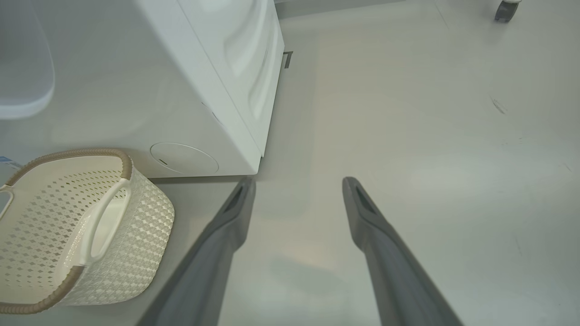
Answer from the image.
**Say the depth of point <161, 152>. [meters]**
0.377 m

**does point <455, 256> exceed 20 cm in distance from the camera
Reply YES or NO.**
YES

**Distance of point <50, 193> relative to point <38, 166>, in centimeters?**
6.7 cm

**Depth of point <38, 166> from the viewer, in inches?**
15.8 in

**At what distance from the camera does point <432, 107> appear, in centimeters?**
45.3 cm

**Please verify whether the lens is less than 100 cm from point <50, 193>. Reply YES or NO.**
YES

